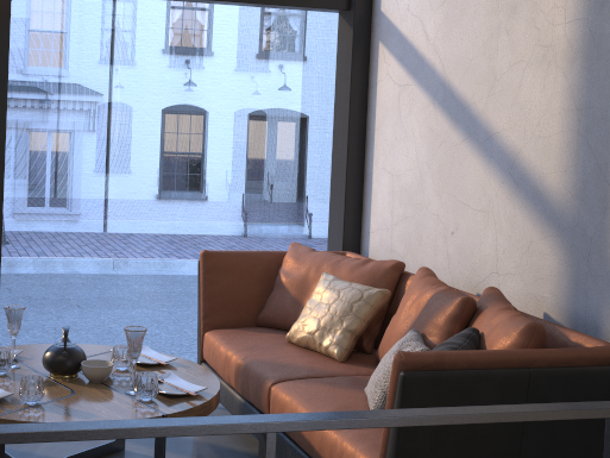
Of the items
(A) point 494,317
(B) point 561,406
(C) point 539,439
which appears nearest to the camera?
(B) point 561,406

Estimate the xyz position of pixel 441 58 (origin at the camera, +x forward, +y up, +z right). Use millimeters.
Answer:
(4691, 753, 602)

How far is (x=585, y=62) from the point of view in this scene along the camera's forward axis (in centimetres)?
374

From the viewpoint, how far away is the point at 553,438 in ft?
11.0

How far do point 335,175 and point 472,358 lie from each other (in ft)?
8.00

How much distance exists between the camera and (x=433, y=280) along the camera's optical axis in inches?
169

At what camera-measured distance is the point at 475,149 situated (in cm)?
443

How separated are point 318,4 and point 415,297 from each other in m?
1.80

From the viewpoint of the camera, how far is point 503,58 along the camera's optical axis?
4.23 metres

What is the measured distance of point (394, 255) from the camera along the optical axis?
5133mm

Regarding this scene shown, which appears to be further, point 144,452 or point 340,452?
point 144,452

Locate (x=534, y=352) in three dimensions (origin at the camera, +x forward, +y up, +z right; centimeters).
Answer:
(330, -37, 69)

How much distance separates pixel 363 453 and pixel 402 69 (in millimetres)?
2222

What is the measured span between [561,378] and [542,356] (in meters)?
0.09

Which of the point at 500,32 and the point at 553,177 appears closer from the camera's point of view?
the point at 553,177

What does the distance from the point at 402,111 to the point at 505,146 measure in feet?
3.02

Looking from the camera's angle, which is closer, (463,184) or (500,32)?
(500,32)

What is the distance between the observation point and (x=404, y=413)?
211cm

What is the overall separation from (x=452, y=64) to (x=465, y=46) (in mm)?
129

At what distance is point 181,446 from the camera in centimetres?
450

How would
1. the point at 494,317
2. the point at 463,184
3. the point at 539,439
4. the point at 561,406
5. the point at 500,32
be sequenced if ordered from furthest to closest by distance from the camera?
the point at 463,184
the point at 500,32
the point at 494,317
the point at 539,439
the point at 561,406

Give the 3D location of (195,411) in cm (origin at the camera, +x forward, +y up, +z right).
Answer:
(359, -61, -37)

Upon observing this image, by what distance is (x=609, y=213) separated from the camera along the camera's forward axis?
143 inches
